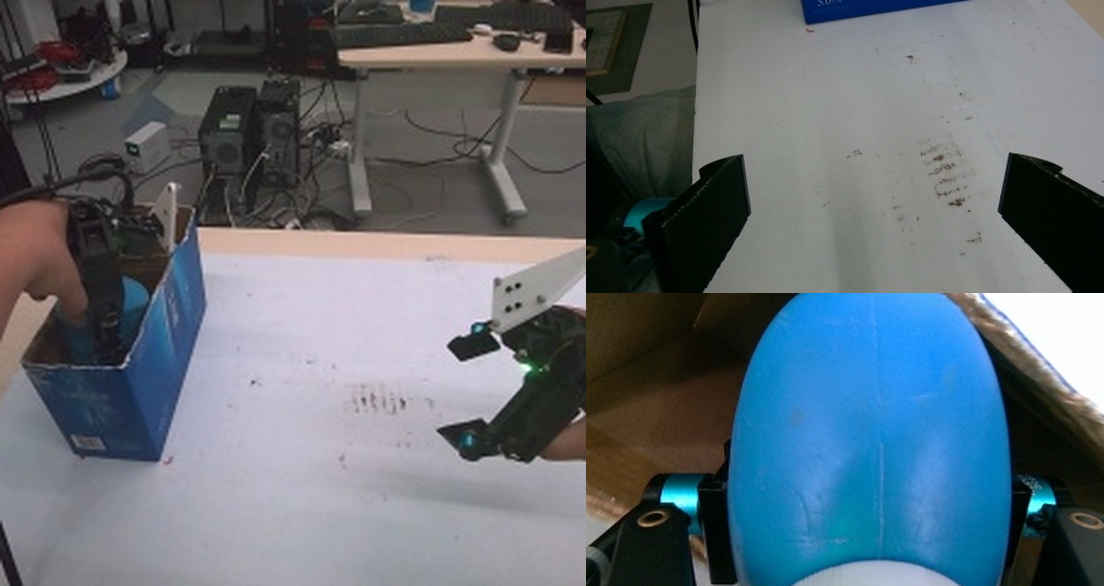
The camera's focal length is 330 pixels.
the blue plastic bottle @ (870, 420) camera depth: 6.5 centimetres.
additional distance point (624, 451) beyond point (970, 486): 4.0 centimetres.
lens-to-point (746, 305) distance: 21.5 centimetres.
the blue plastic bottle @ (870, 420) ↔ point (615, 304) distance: 10.0 centimetres.
